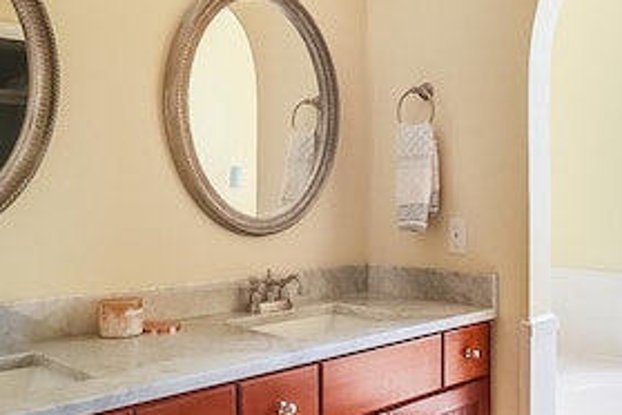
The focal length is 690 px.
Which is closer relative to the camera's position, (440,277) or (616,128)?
(440,277)

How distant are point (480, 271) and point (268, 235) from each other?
0.70 m

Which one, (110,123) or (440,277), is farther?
(440,277)

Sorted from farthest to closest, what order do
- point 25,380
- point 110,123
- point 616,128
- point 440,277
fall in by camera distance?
point 616,128 → point 440,277 → point 110,123 → point 25,380

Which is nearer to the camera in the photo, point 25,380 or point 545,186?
point 25,380

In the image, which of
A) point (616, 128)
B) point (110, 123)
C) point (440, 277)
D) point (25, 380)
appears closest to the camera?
point (25, 380)

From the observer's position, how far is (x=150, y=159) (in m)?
2.03

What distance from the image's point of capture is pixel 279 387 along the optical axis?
162cm

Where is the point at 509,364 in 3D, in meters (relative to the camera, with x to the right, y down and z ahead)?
(0.63, 0.49, 2.10)

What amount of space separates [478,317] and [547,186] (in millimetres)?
470

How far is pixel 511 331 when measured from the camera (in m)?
2.10

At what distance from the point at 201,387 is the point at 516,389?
3.49 feet

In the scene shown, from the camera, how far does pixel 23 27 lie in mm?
1782

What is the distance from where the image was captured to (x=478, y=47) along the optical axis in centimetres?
218

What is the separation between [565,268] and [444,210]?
4.39 feet

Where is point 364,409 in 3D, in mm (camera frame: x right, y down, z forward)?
(147, 526, 1797)

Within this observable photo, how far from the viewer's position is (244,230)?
221cm

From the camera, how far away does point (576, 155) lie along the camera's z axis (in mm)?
3290

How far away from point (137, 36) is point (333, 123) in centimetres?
73

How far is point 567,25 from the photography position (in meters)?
3.30

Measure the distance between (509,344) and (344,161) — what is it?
86 cm

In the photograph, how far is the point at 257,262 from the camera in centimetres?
227

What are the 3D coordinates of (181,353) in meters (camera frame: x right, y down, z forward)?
(-0.29, 0.34, 1.64)
